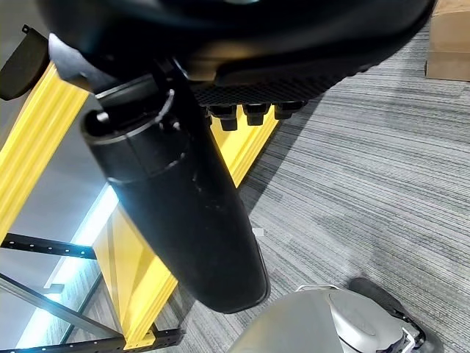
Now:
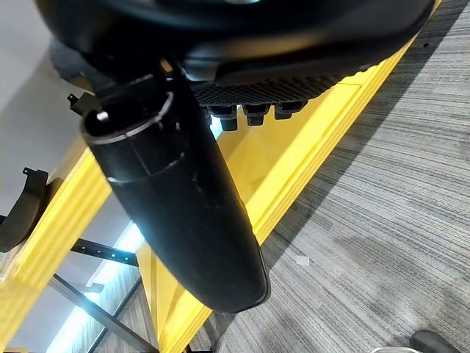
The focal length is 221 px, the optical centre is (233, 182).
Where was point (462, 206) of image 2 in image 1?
[386, 168]
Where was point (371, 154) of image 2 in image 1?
[312, 128]
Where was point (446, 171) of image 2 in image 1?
[373, 139]
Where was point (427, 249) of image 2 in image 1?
[359, 208]
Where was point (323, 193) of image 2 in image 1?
[274, 168]
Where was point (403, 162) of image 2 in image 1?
[339, 134]
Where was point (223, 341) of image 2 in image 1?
[190, 317]
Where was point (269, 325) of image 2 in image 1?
hidden
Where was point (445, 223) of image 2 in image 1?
[373, 185]
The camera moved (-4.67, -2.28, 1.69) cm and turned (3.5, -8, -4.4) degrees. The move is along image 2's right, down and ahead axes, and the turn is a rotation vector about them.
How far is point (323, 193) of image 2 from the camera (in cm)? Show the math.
Match in image 1: (274, 168)
Lens distortion: small
Corrected for the turn = (274, 168) rotated by (-3.5, 8, 4.4) degrees = (307, 186)
Shift in x = 307 - 323 = -16 px
Pixels from centre = 307 - 233 = 74 px
Depth = (focal length * move right - pixels from centre * move ahead) / shift = (221 * (-4.67) - 74 * 1.69) / (-16) = (-1032.07 - 125.06) / (-16) = -1157.13 / (-16) = 72.3 cm
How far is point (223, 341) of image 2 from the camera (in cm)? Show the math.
Match in image 1: (190, 317)
Lens distortion: small
Corrected for the turn = (190, 317) rotated by (-3.5, 8, 4.4) degrees = (209, 331)
Shift in x = 209 - 223 = -14 px
Pixels from centre = 209 - 233 = -24 px
Depth = (focal length * move right - pixels from centre * move ahead) / shift = (221 * (-4.67) - (-24) * 1.69) / (-14) = (-1032.07 - (-40.56)) / (-14) = -991.51 / (-14) = 70.8 cm
